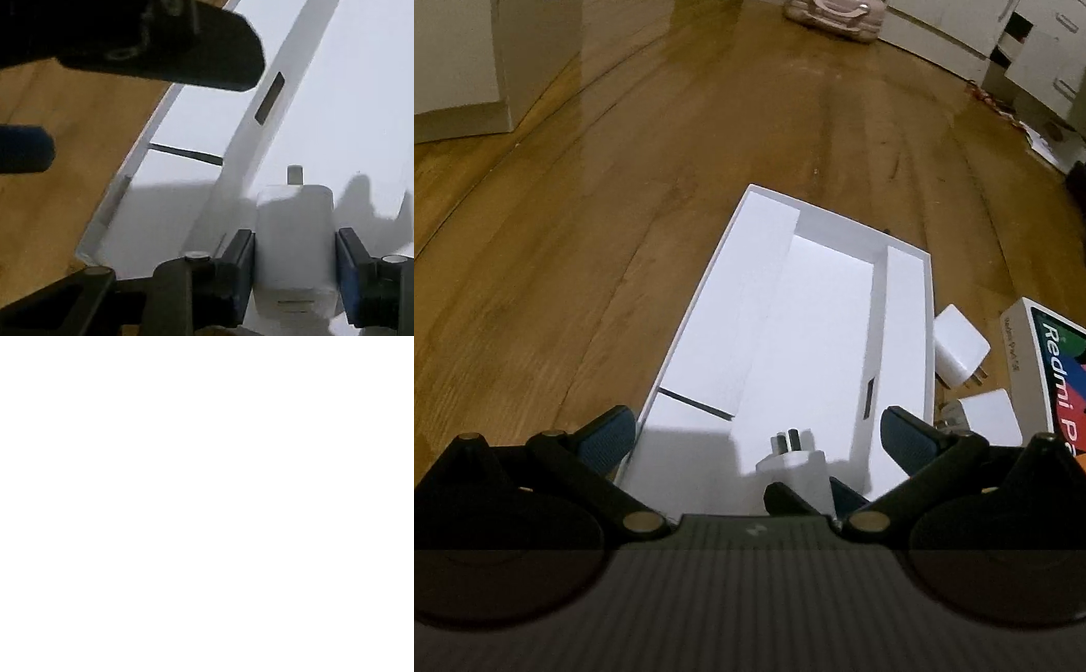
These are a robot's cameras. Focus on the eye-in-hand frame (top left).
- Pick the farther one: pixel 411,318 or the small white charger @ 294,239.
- the small white charger @ 294,239
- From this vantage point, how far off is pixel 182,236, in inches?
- 7.3 in
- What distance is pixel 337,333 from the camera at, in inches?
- 4.9 in
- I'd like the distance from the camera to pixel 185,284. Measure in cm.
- 9.0 cm
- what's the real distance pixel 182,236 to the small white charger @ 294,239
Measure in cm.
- 7.1 cm
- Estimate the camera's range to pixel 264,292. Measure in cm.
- 12.2 cm
